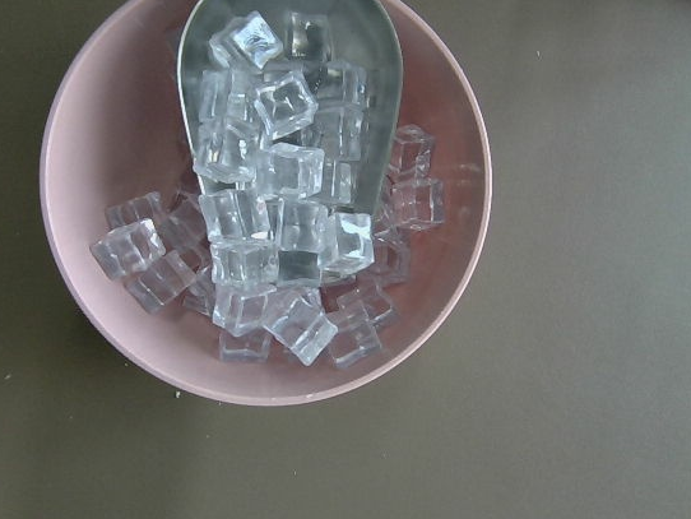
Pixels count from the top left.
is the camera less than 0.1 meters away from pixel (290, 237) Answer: No.
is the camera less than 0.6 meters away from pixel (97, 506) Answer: Yes.
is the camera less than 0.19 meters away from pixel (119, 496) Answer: No.
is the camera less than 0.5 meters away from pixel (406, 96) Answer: Yes.
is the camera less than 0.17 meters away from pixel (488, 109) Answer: No.
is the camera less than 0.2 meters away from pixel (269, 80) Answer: No.
